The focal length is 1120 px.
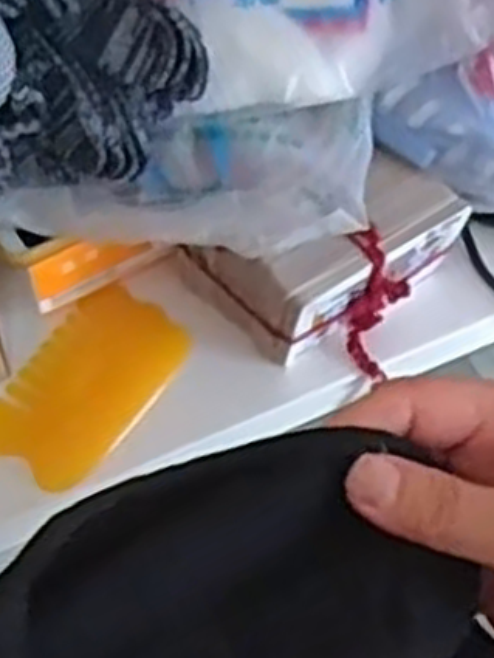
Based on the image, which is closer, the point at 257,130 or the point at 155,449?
the point at 257,130

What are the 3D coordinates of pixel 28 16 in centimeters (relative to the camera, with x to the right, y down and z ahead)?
(-7.4, -10.6, 38.1)

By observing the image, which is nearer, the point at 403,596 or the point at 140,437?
the point at 403,596

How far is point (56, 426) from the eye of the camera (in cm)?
45.0

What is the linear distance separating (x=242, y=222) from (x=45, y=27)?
9.7 centimetres

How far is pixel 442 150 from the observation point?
1.483 ft

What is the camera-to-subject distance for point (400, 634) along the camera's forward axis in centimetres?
31.4

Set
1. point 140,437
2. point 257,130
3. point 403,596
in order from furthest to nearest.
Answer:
1. point 140,437
2. point 257,130
3. point 403,596

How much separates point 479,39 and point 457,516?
0.583ft

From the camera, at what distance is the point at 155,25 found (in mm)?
384

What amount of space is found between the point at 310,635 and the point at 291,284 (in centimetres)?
15.7

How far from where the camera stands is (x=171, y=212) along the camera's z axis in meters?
0.41

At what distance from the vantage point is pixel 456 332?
0.49 m

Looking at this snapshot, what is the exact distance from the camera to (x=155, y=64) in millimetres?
387

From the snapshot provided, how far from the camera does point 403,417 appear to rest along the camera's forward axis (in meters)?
0.33

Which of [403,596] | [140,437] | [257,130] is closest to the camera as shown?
[403,596]

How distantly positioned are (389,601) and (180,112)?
195mm

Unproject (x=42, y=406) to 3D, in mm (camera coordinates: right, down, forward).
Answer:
(-84, 32, 454)

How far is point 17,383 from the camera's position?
460mm

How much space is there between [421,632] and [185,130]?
203 mm

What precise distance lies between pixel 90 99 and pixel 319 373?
0.16 meters

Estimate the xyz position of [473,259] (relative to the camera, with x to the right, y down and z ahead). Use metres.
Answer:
(0.099, -0.030, 0.501)
